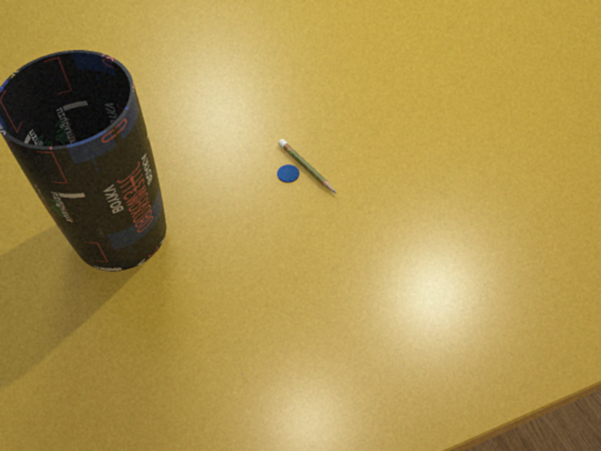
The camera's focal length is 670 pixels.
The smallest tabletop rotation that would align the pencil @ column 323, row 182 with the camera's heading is 38 deg.
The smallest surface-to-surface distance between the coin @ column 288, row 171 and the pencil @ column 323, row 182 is 0.5 cm.
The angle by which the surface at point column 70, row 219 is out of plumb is 2 deg.
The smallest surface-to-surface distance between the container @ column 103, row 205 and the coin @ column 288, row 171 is 13.1 cm.
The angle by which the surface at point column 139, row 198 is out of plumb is 2 deg.
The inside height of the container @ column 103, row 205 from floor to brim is 19.4 cm.
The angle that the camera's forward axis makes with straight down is 35 deg.
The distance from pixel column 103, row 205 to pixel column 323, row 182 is 25.0 cm.
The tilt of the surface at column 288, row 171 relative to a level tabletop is 0 deg.
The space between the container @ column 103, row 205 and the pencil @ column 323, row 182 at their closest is 15.3 cm.
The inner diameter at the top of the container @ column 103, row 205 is 10.8 cm.
